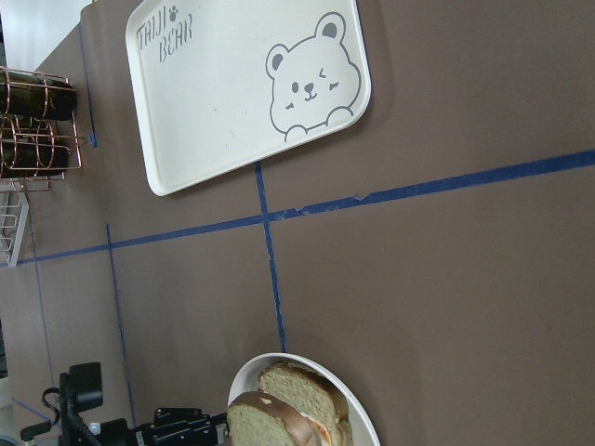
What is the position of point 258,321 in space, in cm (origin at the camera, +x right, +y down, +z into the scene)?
(-4.7, 11.9, 50.7)

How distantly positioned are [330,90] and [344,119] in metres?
0.033

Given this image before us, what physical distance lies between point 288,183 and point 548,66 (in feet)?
0.829

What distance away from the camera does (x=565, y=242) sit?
0.950ft

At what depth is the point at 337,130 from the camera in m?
0.395

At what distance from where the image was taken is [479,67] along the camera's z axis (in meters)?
0.317

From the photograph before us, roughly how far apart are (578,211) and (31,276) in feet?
3.799

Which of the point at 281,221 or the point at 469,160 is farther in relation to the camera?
the point at 281,221

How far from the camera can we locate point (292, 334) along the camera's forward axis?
0.471 m

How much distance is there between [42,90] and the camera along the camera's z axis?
0.753 m

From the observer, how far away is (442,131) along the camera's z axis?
340 millimetres

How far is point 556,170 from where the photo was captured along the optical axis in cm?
29.0

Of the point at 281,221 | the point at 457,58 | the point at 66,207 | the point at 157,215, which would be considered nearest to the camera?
the point at 457,58

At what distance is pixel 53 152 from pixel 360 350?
70.8 cm

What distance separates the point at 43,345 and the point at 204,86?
0.859 m

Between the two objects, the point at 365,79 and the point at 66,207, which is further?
the point at 66,207

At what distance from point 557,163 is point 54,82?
2.680 feet

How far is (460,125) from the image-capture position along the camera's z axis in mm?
330

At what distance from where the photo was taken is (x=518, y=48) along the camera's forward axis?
29.8 centimetres

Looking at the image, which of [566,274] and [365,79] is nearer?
[566,274]

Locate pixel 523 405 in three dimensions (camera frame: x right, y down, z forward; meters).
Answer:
(0.166, 0.136, 0.316)

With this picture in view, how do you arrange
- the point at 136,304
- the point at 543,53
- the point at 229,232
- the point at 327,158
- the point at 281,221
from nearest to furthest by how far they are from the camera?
the point at 543,53 < the point at 327,158 < the point at 281,221 < the point at 229,232 < the point at 136,304

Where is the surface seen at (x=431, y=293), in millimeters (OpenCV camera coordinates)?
(111, 60, 358)
